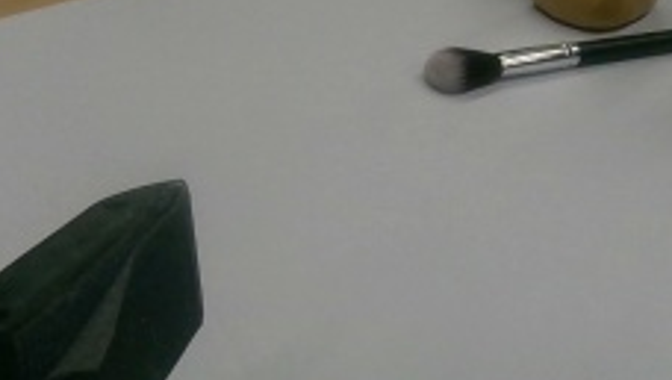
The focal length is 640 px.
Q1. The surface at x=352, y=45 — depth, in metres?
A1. ~0.347 m.

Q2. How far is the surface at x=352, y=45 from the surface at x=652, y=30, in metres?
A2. ~0.177 m.

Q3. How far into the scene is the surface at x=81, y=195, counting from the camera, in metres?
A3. ~0.259 m.

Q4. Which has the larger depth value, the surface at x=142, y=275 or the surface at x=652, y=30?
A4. The surface at x=652, y=30.

